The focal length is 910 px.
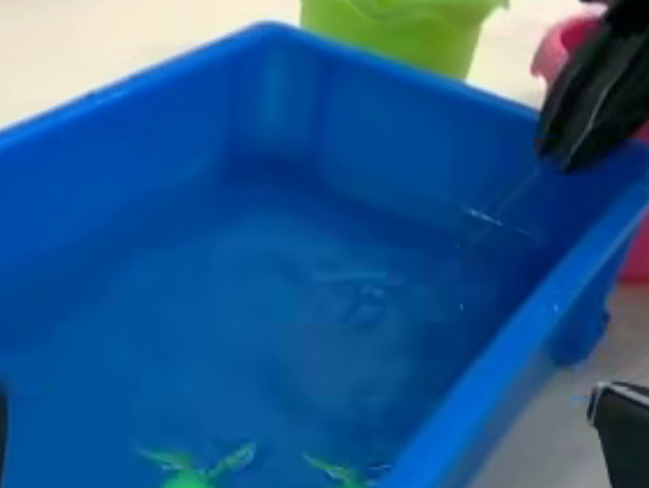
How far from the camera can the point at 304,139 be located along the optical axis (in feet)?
1.402

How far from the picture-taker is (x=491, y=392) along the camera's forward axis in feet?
0.748

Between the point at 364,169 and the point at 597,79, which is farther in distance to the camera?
the point at 364,169

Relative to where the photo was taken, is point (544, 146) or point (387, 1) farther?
point (387, 1)

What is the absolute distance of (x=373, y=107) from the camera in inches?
15.91

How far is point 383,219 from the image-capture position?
1.358ft

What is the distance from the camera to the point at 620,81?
0.324 metres

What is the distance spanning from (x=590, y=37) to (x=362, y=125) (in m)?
0.107

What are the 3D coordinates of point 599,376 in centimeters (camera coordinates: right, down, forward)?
(10.8, 5.2, 35.9)

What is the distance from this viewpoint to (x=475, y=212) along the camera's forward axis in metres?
0.387

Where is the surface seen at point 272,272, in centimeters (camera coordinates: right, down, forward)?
(-2.3, 1.3, 39.1)

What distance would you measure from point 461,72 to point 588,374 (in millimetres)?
203

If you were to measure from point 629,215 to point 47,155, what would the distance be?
0.203m

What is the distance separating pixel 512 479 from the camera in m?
0.299

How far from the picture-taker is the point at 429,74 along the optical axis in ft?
1.291

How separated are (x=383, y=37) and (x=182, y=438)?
0.847ft

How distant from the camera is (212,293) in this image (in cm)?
37.1

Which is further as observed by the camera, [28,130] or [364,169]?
[364,169]

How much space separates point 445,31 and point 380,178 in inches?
4.26

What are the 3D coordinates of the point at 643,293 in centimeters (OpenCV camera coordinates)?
(14.3, 2.3, 41.8)

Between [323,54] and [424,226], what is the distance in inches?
3.48
